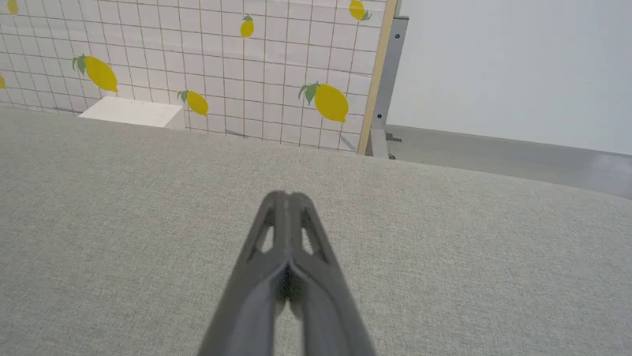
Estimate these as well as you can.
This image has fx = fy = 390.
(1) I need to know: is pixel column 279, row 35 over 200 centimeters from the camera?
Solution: no
